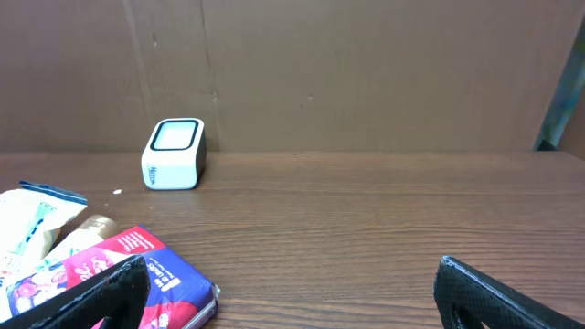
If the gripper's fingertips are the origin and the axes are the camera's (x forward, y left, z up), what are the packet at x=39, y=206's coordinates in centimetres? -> 26.0, 30.2, -1.8
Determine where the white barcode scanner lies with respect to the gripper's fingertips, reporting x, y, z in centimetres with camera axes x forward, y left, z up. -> 40.0, 19.0, 5.5
